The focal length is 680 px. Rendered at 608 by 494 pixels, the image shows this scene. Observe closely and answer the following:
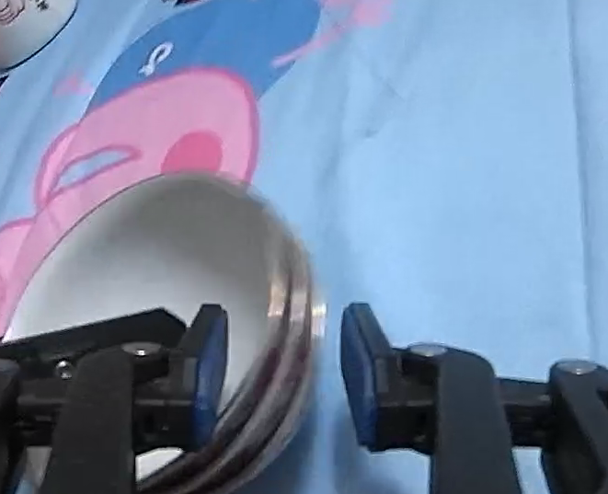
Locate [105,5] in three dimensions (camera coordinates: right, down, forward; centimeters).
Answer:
(-13.0, -15.6, 41.4)

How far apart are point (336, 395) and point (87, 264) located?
0.08 meters

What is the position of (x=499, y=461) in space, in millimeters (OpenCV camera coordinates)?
(21, 24, 71)

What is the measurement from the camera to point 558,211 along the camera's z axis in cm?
19.1

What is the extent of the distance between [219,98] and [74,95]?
10.8 cm

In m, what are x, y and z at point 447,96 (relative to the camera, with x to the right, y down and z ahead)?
(0.051, -0.053, 0.235)

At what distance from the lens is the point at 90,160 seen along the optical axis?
12.36 inches

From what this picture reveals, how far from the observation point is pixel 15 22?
40.4 cm

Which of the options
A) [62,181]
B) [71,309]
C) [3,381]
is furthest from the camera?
[62,181]

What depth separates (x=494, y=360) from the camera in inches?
7.01

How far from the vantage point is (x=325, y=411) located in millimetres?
191

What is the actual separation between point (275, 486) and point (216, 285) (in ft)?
0.21

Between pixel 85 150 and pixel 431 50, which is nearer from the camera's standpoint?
pixel 431 50

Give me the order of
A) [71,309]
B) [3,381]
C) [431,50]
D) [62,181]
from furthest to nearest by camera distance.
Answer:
[62,181], [431,50], [71,309], [3,381]

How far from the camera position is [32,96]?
385 mm

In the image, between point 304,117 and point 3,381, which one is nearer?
point 3,381

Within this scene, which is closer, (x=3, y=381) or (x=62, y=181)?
(x=3, y=381)

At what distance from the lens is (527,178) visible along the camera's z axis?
0.20 metres

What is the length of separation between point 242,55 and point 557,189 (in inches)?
6.64

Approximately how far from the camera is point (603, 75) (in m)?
0.21

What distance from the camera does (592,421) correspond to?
0.08m

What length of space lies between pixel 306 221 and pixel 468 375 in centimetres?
14.3

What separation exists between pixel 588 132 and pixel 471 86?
1.94 inches
